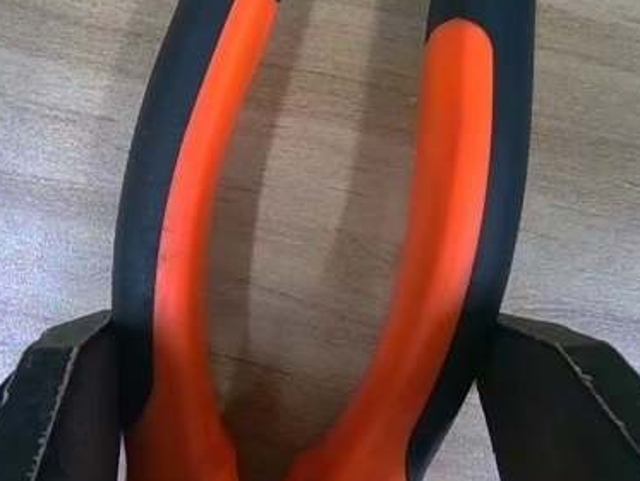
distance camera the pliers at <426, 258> About 91mm.
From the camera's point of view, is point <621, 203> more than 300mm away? No
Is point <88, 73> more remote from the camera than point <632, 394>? Yes
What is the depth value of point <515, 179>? About 92mm.
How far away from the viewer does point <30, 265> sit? Its depth is about 109mm.
